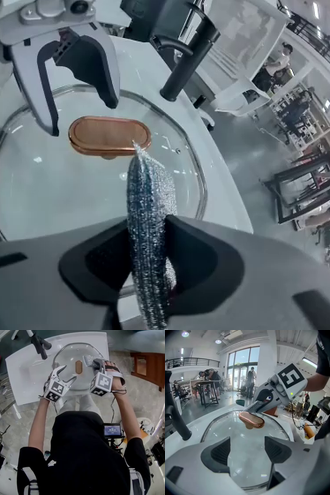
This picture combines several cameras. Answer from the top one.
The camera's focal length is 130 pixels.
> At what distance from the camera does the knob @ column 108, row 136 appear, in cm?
The knob @ column 108, row 136 sits about 11.1cm away.
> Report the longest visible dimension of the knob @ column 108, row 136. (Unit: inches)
About 2.9in.
